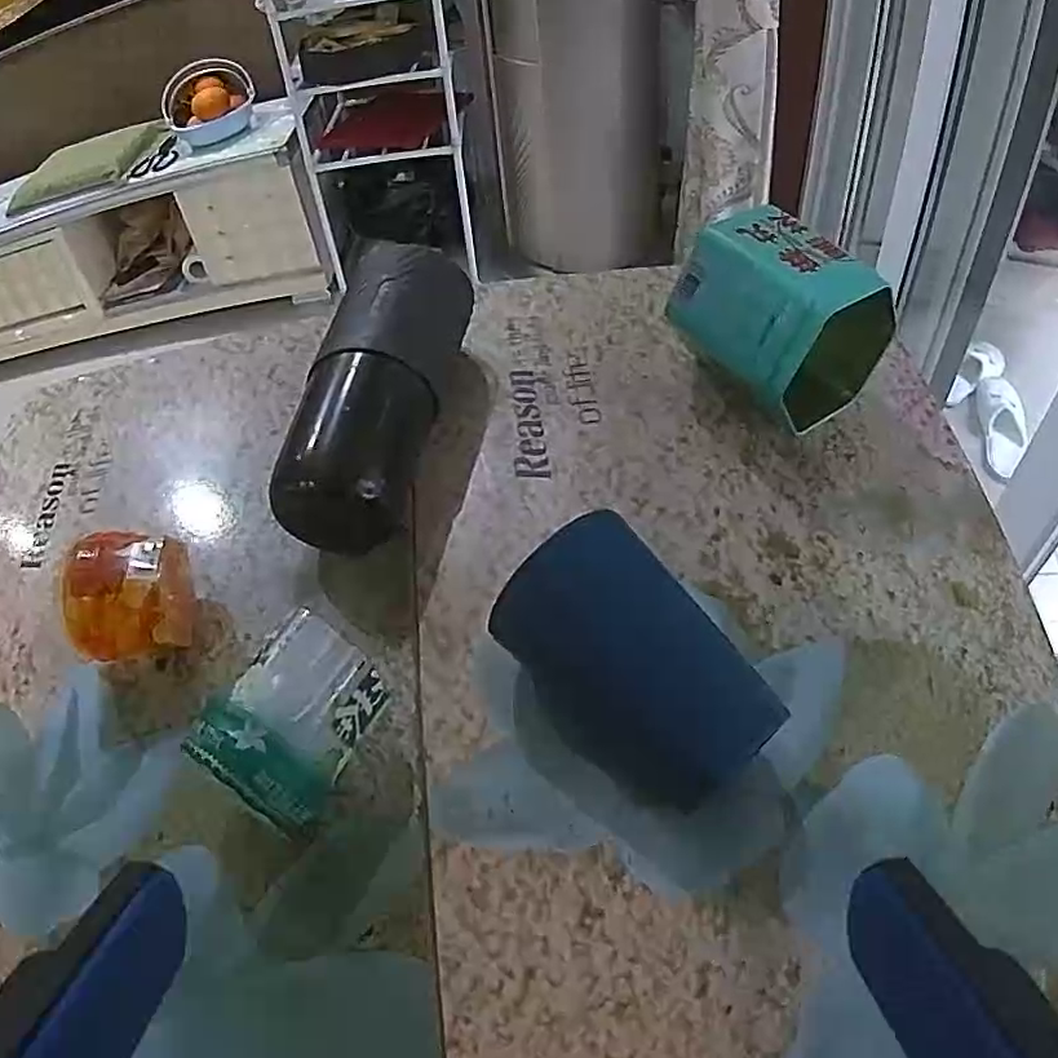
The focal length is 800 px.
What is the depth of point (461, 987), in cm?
30.2
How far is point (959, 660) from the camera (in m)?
0.35
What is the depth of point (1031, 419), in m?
1.35
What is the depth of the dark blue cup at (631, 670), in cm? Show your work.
Real size ≈ 11.5 cm
Opposite edges: (530, 554), (727, 780)
Size in pixels = √((727 − 530)² + (780 − 554)²) = 300 px
Depth = focal length × real size / size in pixels = 800 × 11.5 / 300 = 30.7 cm
